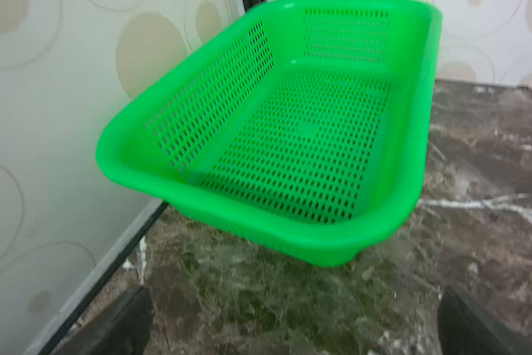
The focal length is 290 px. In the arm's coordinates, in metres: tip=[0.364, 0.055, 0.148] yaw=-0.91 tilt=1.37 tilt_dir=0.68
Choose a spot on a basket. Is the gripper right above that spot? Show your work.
Basket: pixel (275, 137)
Where the gripper would land: below the image
Gap right in the image ≈ -0.032 m
Gap up in the image ≈ 0.245 m
Image right, in the arm's axes = (cos(yaw), sin(yaw)) = (cos(-0.91), sin(-0.91)) = (0.614, -0.790)
Image up, in the arm's axes = (-sin(yaw), cos(yaw)) = (0.790, 0.614)
Move = gap right × image right + gap up × image up = -0.032 × (0.614, -0.790) + 0.245 × (0.790, 0.614) = (0.174, 0.176) m
Target = tip + move = (0.364, 0.055) + (0.174, 0.176) = (0.538, 0.231) m
Length of the move = √(0.174² + 0.176²) = 0.247 m
Lined up (within 0.02 m)? 0.247 ≥ 0.02, so no
